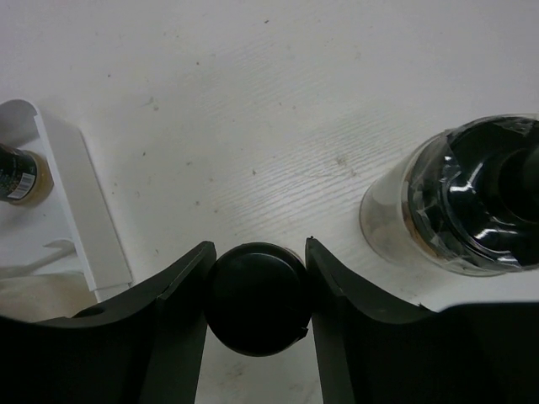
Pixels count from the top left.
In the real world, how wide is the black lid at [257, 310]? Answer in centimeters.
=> 3.6
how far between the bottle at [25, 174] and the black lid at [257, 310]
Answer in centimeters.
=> 19.8
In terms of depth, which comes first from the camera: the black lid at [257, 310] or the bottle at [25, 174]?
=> black lid
